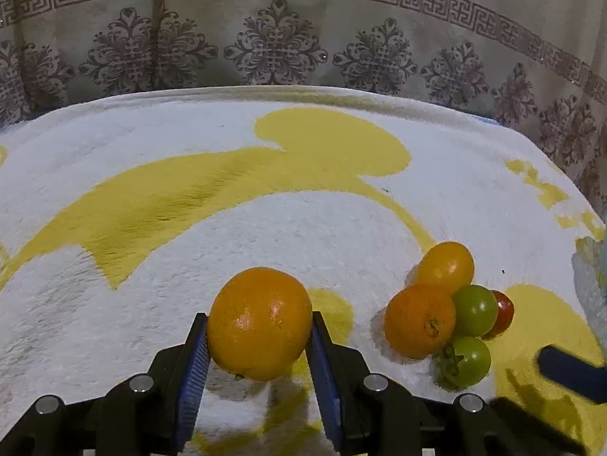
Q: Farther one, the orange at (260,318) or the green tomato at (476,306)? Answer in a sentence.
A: Between the orange at (260,318) and the green tomato at (476,306), the greater distance from the camera belongs to the green tomato.
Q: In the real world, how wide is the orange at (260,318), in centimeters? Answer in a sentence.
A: Edge to edge, the orange at (260,318) spans 3.5 centimeters.
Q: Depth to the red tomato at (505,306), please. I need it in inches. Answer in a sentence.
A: The red tomato at (505,306) lies at roughly 5.9 inches from the camera.
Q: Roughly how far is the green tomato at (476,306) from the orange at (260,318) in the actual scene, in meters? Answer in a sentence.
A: The distance separating the green tomato at (476,306) and the orange at (260,318) is roughly 0.118 meters.
